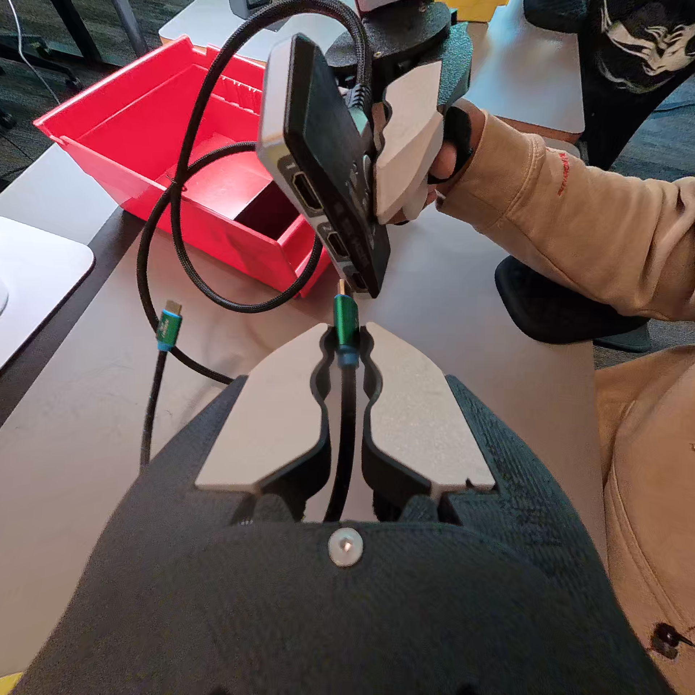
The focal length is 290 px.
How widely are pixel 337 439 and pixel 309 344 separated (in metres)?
0.194

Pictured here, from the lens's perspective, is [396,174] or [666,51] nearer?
[396,174]

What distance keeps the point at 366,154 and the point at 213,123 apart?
43.8 cm

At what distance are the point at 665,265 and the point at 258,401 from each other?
39.2 centimetres

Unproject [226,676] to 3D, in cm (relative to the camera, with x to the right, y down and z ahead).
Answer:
(-1.6, 4.2, 3.7)

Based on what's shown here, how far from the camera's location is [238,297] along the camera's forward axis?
1.106 ft

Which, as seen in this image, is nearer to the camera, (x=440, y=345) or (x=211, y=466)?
(x=211, y=466)

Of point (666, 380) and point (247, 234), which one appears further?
point (666, 380)

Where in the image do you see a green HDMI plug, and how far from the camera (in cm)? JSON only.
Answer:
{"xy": [346, 316], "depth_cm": 13.2}

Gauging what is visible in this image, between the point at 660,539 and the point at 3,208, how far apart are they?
77.2cm

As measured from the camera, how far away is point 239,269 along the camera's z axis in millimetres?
348

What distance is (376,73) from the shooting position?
0.164 m

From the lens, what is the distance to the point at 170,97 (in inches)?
14.41

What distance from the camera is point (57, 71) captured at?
1502mm

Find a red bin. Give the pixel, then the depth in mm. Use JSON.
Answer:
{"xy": [150, 124], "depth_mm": 362}

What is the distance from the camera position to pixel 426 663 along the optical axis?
0.038 m

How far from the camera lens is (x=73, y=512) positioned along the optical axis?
0.247 metres

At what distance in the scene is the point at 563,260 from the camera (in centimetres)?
28.9

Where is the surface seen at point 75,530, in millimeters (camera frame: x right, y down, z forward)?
(-225, 152, 242)
